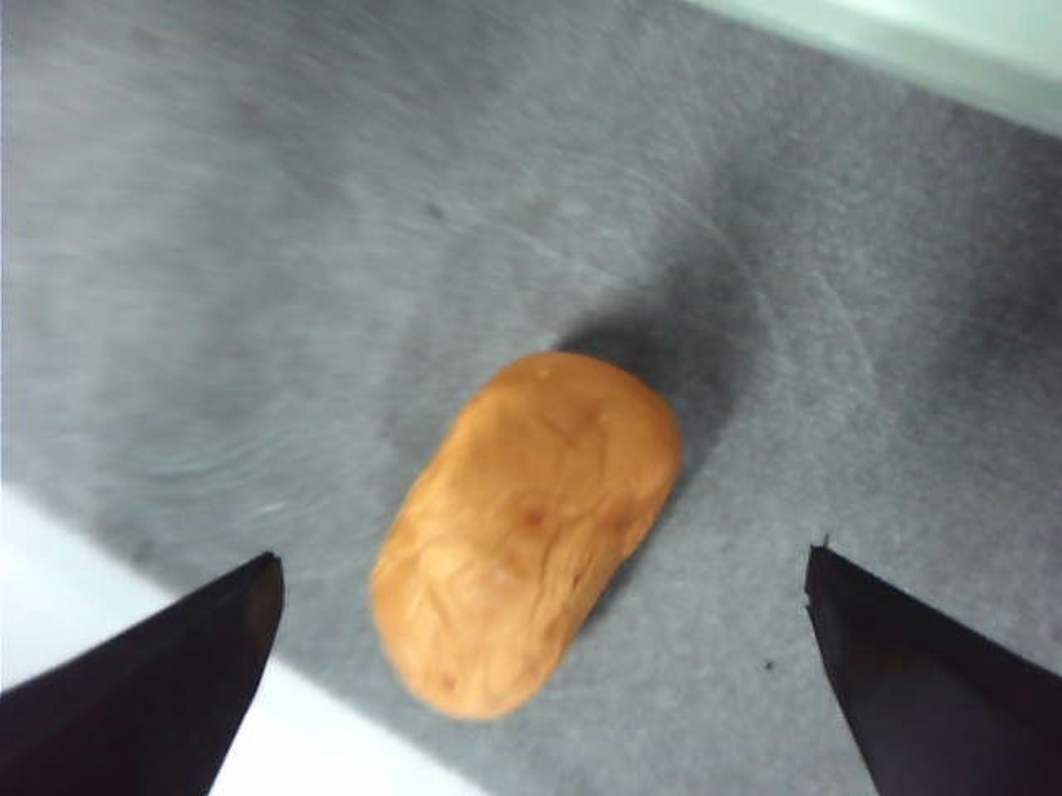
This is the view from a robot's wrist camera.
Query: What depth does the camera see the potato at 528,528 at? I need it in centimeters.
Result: 15.2 centimeters
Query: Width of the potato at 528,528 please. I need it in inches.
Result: 1.8 inches
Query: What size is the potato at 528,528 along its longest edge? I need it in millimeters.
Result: 87 millimeters
